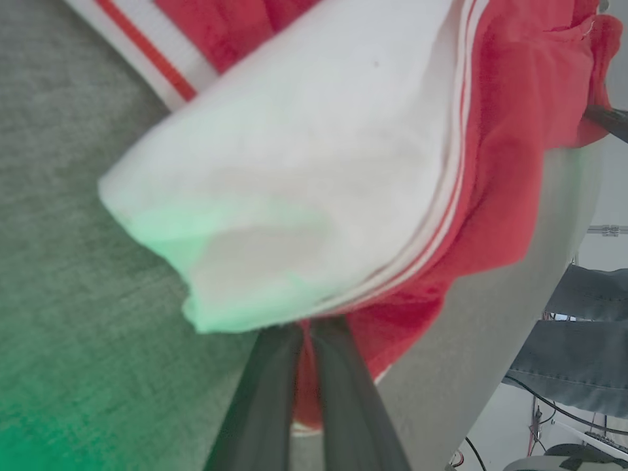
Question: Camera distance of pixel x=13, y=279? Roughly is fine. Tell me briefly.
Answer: From the lens, pixel x=13, y=279 is about 63 mm away.

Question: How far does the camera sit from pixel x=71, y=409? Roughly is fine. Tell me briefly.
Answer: From the lens, pixel x=71, y=409 is about 70 mm away.

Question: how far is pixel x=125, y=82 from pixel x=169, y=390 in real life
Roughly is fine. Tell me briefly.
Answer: Pixel x=169, y=390 and pixel x=125, y=82 sit about 77 mm from each other.

